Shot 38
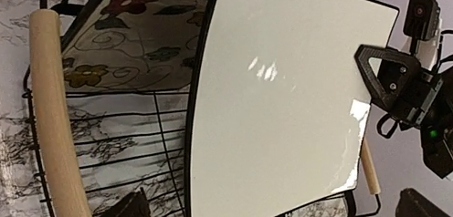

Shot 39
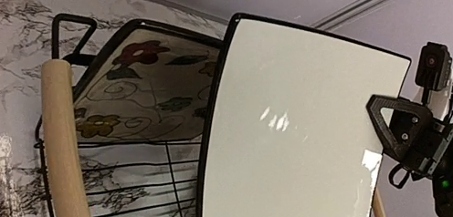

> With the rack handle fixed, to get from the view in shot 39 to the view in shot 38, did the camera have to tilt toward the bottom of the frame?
Yes.
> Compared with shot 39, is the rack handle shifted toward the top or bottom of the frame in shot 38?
Top.
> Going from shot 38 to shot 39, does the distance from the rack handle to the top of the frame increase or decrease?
Increase.
